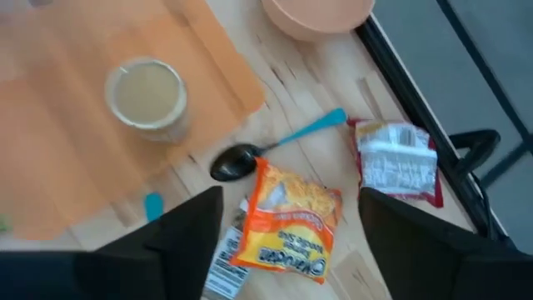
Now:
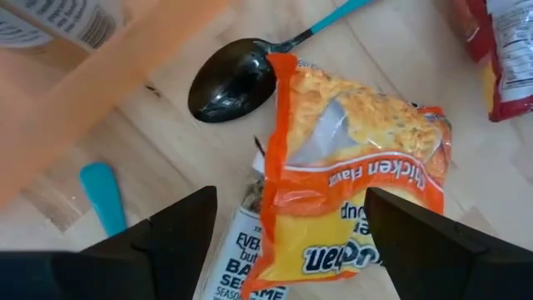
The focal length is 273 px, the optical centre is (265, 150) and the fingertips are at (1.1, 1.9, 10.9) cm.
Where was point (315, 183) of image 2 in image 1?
[268, 218]
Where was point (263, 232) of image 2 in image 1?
[242, 237]
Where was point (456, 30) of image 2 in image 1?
[352, 153]
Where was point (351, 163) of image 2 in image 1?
[286, 211]
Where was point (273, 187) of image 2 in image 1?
[250, 217]
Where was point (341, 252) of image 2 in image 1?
[277, 255]
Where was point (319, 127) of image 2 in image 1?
[273, 193]
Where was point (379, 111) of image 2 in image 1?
[302, 189]
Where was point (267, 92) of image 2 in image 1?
[251, 170]
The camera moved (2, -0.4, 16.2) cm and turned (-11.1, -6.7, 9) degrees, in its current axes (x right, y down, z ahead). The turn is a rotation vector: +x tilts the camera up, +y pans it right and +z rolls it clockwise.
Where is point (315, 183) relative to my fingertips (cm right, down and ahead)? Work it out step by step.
Same point in image 1: (268, 218)
Lens distortion: small
Without the rotation = (268, 218) rotated by (11.1, 6.7, -9) degrees = (306, 161)
Parallax in y = 161 - 183 = -22 px
Pixels from centre = 161 - 150 = 11 px
Depth = (focal length · move down - pixels from centre · move ahead) / parallax = (273 · (-0.4) - 11 · 16.2) / (-22) = (-109.2 - 178.2) / (-22) = -287.4 / (-22) = 13.1 cm
Right of the camera = (x - centre x) · depth / focal length = (315 - 265) · 13.1 / 273 = 2.4 cm
Down from the camera = (y - centre y) · depth / focal length = (183 - 150) · 13.1 / 273 = 1.6 cm
From the fingertips = (right, down, depth) - fingertips = (2.4, 1.6, 13.1) - (1.1, 1.9, 10.9) = (1.3, -0.3, 2.2) cm
Would the fingertips close on that exact spot? no
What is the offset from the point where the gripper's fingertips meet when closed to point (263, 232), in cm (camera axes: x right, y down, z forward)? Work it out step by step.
Same point in image 1: (242, 237)
Lens distortion: small
Without the rotation = (242, 237) rotated by (11.1, 6.7, -9) degrees = (283, 182)
Parallax in y = 182 - 232 = -50 px
Pixels from centre = 182 - 150 = 32 px
Depth = (focal length · move down - pixels from centre · move ahead) / parallax = (273 · (-0.4) - 32 · 16.2) / (-50) = (-109.2 - 518.4) / (-50) = -627.6 / (-50) = 12.6 cm
Right of the camera = (x - centre x) · depth / focal length = (263 - 265) · 12.6 / 273 = -0.1 cm
Down from the camera = (y - centre y) · depth / focal length = (232 - 150) · 12.6 / 273 = 3.8 cm
From the fingertips = (right, down, depth) - fingertips = (-0.1, 3.8, 12.6) - (1.1, 1.9, 10.9) = (-1.2, 1.9, 1.7) cm
Would the fingertips close on that exact spot? no
